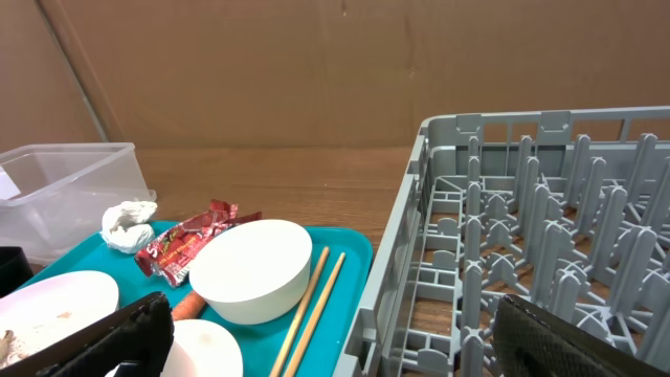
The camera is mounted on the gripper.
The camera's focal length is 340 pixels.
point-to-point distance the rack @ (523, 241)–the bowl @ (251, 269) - 10.9 inches
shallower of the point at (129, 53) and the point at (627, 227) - The point at (627, 227)
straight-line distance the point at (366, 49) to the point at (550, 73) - 11.1 inches
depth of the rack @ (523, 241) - 13.6 inches
